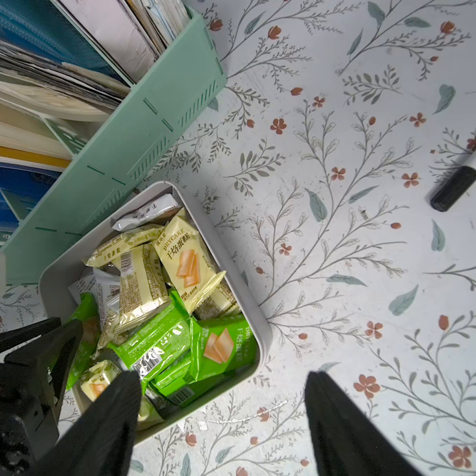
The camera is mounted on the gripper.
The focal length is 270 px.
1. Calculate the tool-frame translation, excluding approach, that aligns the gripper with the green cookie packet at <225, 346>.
You'd move 2 mm to the left and 104 mm down.
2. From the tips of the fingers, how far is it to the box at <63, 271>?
Around 275 mm, I'd say.
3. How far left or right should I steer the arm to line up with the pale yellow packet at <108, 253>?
120 mm to the left, approximately.
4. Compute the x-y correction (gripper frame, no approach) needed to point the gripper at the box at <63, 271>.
To line the gripper up with the box at <63, 271> in its own frame, it should move 184 mm to the left and 83 mm down.
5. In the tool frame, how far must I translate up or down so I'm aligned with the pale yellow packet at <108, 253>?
The gripper's vertical error to the pale yellow packet at <108, 253>, expressed in its own frame, is 50 mm down.
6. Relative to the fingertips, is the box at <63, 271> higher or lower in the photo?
The box at <63, 271> is higher in the photo.
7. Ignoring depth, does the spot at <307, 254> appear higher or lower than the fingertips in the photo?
In the photo, the spot at <307, 254> appears higher than the fingertips.
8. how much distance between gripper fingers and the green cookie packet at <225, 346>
151 mm from the fingertips.
